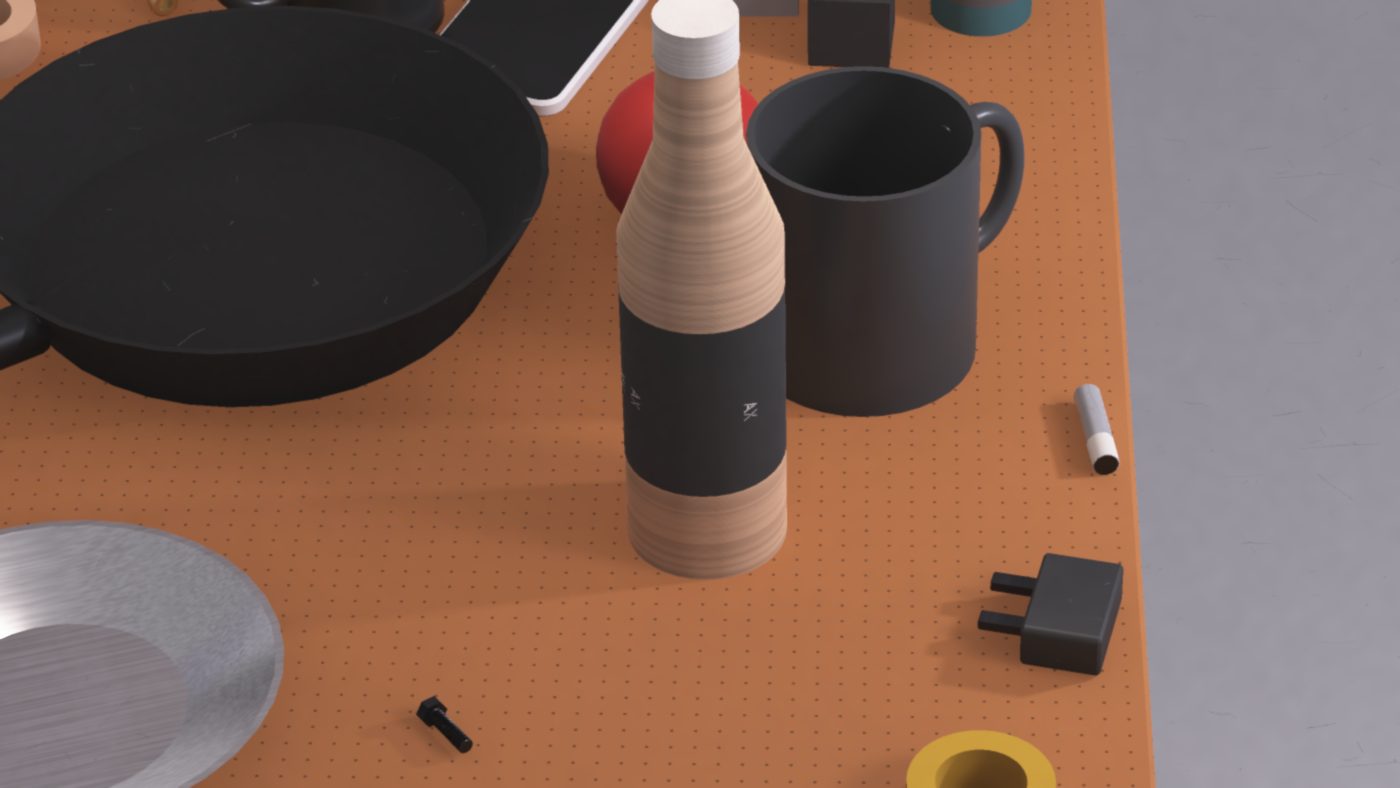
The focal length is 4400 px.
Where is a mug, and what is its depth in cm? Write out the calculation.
Pixel: (886, 253)
Edges: (873, 67), (926, 404)
Span in pixels = sqrt((926 - 873)^2 + (404 - 67)^2) = 341 px
Actual span ≈ 13.3 cm
Depth = focal length * actual span / span in pixels = 4400 * 13.3 / 341 = 171.6 cm
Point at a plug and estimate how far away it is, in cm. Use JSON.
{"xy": [1062, 612], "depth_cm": 158.7}
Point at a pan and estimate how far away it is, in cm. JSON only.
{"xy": [258, 202], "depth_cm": 181.9}
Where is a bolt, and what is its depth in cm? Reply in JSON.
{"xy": [443, 723], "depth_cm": 156.4}
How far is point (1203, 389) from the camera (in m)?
2.92
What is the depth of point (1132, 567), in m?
1.63
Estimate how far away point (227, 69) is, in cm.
186.0
